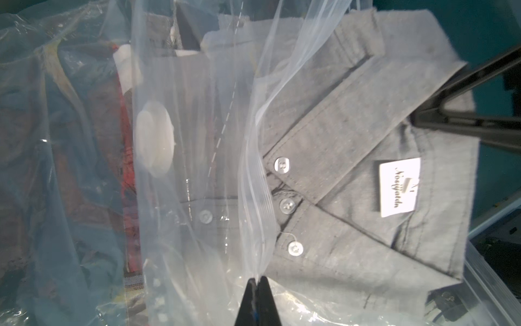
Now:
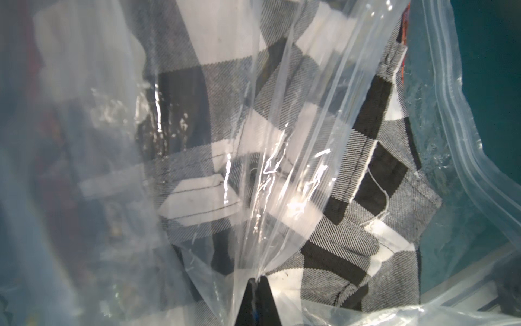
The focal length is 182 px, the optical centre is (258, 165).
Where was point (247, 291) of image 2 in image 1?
on the gripper
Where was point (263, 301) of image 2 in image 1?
on the gripper
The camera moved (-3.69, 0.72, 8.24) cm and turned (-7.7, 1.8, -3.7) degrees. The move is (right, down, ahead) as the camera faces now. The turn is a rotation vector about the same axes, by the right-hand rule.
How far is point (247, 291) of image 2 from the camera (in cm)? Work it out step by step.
In image 1: it moves with the camera, so can't triangulate
Estimated depth ≈ 7.9 cm
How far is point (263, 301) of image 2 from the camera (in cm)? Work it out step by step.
In image 1: it moves with the camera, so can't triangulate
Estimated depth ≈ 7.3 cm
